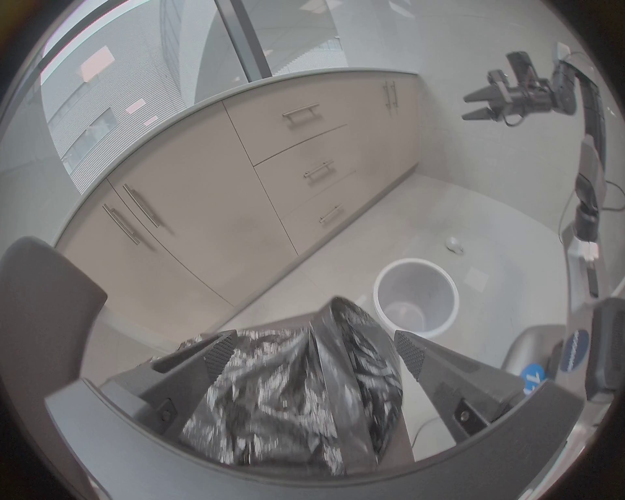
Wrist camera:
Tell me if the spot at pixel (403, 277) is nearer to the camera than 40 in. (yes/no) yes
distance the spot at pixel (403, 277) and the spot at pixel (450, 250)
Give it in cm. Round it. 43 cm
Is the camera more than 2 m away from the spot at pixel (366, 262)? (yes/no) no
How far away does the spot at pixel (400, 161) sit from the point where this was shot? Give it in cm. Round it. 96 cm
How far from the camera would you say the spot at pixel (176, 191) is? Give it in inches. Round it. 15 in
